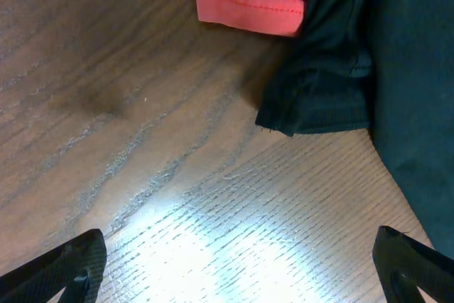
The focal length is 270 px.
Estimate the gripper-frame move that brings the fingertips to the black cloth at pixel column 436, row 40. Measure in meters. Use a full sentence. The displacement from the fingertips to the black cloth at pixel column 436, row 40 in the end-effector frame is 0.106 metres to the right, 0.064 metres up and 0.084 metres forward.
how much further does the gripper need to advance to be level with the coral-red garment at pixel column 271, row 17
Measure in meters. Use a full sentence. Ignoring sideways offset, the coral-red garment is ahead of the fingertips along the gripper's axis by 0.085 metres.
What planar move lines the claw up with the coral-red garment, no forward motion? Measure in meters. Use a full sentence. To face the coral-red garment head-on, the hand should translate 0.018 metres to the right and 0.075 metres up.
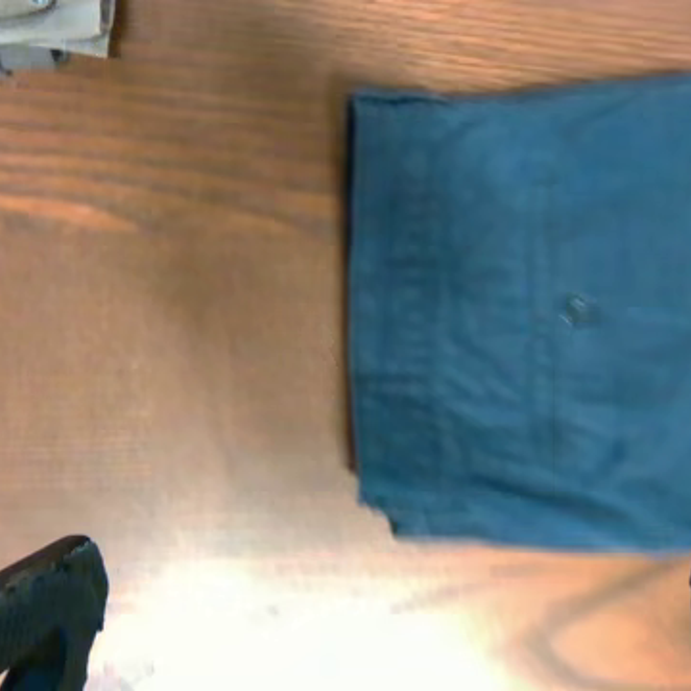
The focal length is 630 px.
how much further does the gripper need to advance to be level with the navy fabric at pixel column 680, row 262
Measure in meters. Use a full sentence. Ignoring sideways offset, the navy fabric is ahead of the fingertips along the gripper's axis by 0.261 metres.
